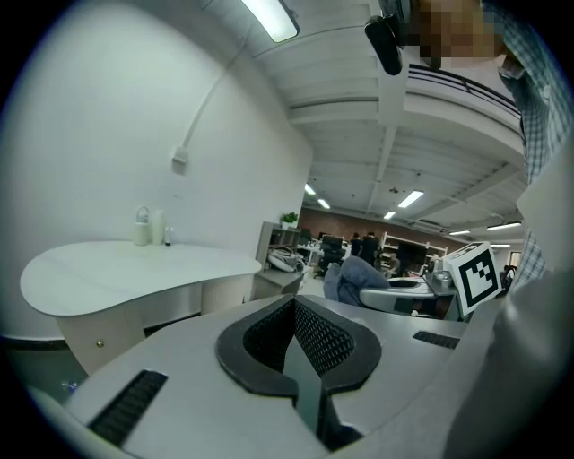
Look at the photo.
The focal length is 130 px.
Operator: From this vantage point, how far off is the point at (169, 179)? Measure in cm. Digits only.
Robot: 66.4
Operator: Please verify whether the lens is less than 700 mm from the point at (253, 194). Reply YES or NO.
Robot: NO
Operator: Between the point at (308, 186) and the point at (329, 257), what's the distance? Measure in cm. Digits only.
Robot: 204.1
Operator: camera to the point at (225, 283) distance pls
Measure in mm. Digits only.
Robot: 697
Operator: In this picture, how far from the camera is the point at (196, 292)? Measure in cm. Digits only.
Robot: 93.2
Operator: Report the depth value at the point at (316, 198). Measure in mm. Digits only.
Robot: 4275
